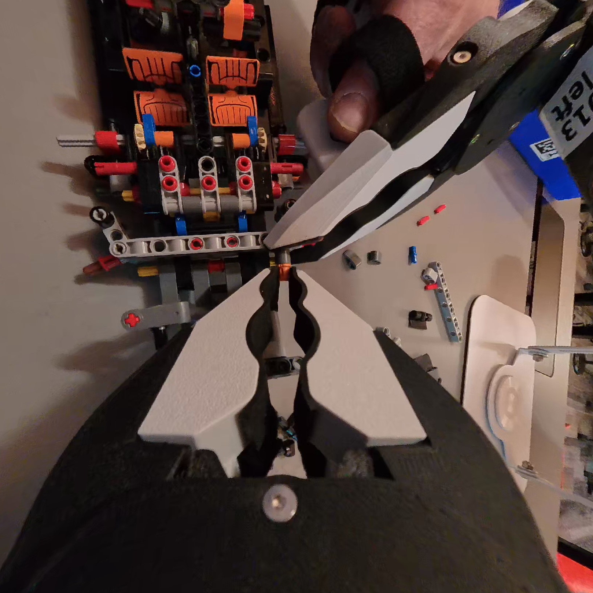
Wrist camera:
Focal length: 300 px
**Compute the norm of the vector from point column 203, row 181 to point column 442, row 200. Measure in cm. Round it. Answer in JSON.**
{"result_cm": 27}

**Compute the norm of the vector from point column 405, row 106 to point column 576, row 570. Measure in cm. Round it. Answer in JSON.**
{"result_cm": 322}

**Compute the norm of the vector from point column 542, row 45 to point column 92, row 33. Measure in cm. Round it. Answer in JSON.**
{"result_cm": 20}

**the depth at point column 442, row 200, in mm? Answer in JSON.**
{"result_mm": 310}

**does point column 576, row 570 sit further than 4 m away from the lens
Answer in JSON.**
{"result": false}

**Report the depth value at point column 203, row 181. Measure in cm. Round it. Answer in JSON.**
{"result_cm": 13}

